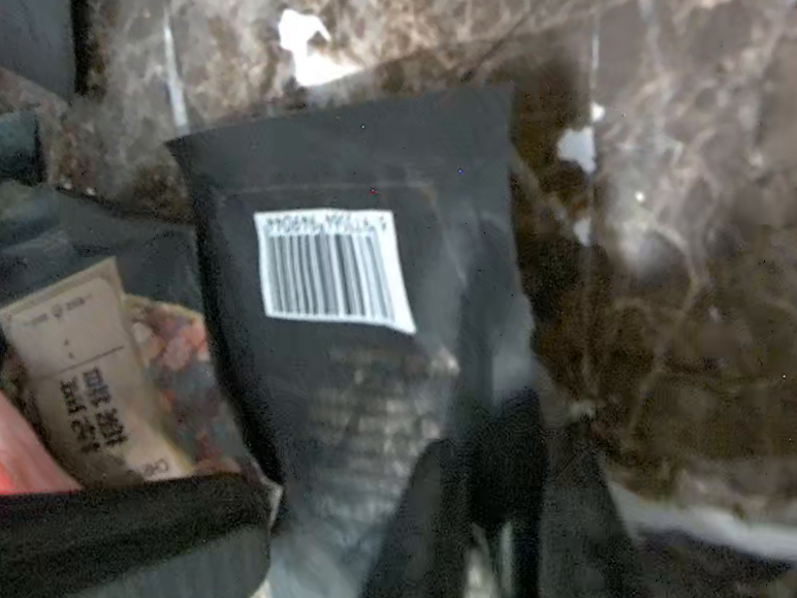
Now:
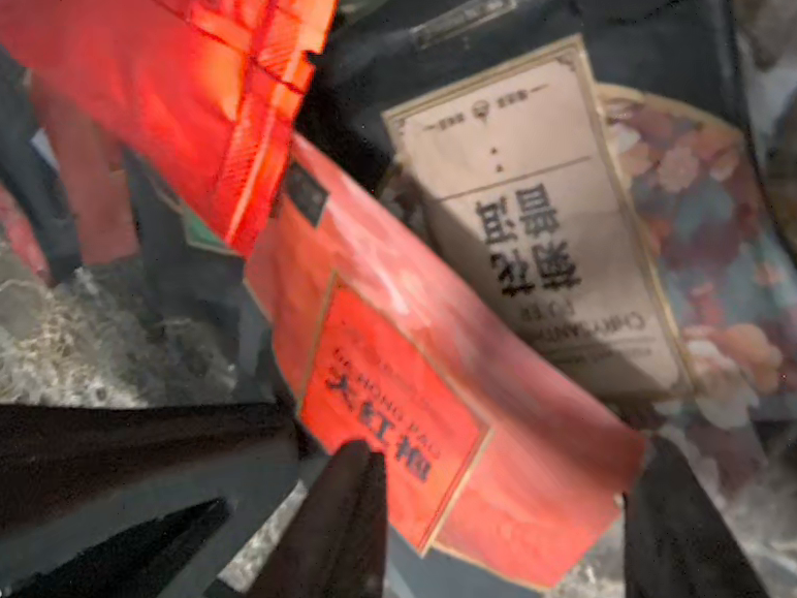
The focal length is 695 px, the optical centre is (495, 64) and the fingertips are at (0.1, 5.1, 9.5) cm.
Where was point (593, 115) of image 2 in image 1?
[123, 316]
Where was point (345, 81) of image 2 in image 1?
out of view
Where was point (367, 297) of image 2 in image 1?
out of view
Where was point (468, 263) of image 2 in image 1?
[55, 426]
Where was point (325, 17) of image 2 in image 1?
out of view
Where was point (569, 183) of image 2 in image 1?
[113, 366]
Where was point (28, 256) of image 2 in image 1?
out of view
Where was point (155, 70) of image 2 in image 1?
out of view
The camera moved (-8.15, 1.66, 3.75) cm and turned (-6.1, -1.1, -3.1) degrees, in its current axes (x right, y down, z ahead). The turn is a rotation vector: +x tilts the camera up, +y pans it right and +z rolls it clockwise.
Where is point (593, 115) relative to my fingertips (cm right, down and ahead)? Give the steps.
Same point in image 1: (123, 316)
Lens distortion: small
With the camera's turn undone = (123, 316) rotated by (6.1, 1.1, 3.1) degrees = (140, 214)
Parallax in x = 140 - 593 = -453 px
Pixels from centre = 140 - 495 = -355 px
Depth = (focal length * move right - pixels from centre * move ahead) / parallax = (695 * (-8.15) - (-355) * 3.75) / (-453) = (-5664.25 - (-1331.25)) / (-453) = -4333 / (-453) = 9.6 cm
Right of the camera = (x - centre x) * depth / focal length = (593 - 495) * 9.6 / 695 = 1.4 cm
Down from the camera = (y - centre y) * depth / focal length = (115 - 64) * 9.6 / 695 = 0.7 cm
Offset = (right, down, depth) - fingertips = (1.4, 0.7, 9.6) - (0.1, 5.1, 9.5) = (1.3, -4.4, 0.1) cm
Between the fingers? no
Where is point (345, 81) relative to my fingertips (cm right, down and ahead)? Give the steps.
Same point in image 1: out of view, so can't triangulate
Depth ≈ 11.6 cm
Right of the camera = (x - centre x) * depth / focal length = (345 - 495) * 11.6 / 695 = -2.5 cm
Down from the camera = (y - centre y) * depth / focal length = (81 - 64) * 11.6 / 695 = 0.3 cm
Offset = (right, down, depth) - fingertips = (-2.5, 0.3, 11.6) - (0.1, 5.1, 9.5) = (-2.6, -4.8, 2.1) cm
Between the fingers? no
